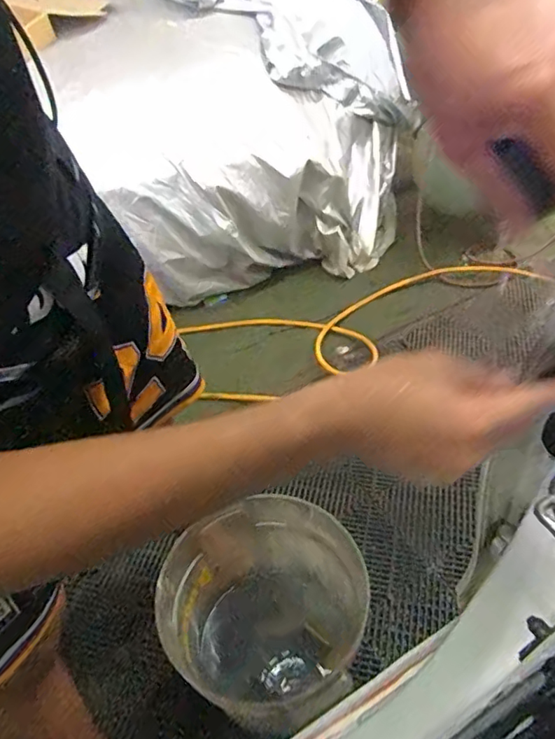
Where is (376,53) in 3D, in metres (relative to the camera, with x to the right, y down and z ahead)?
(0.327, -1.038, 1.775)

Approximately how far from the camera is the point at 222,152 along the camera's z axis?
1.486 meters

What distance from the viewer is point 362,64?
64.23 inches

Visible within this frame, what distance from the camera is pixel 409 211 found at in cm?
189.1

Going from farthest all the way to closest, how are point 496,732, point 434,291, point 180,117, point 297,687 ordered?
point 434,291 → point 180,117 → point 297,687 → point 496,732

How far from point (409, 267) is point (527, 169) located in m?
1.663

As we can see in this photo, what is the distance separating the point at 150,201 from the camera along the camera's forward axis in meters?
1.484

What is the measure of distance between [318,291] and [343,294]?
0.087 metres

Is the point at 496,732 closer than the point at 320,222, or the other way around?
the point at 496,732

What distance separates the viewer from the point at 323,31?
1554 mm

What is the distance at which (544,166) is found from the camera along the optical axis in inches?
10.70

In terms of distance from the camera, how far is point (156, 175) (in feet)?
4.801

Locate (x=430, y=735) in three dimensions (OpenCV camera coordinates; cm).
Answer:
(13.5, 32.4, 44.9)

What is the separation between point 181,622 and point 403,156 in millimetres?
1666

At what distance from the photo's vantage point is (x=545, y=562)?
0.397 meters

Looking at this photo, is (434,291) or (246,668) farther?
(434,291)

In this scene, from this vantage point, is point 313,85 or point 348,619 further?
point 313,85

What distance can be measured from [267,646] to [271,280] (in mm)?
1226

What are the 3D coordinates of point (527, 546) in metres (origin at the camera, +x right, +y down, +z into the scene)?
(0.197, 0.140, 0.408)

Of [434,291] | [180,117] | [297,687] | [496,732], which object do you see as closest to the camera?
[496,732]

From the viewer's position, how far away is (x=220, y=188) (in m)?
1.493

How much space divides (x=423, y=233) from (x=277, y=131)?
0.645 meters

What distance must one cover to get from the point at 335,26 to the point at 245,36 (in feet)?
0.869
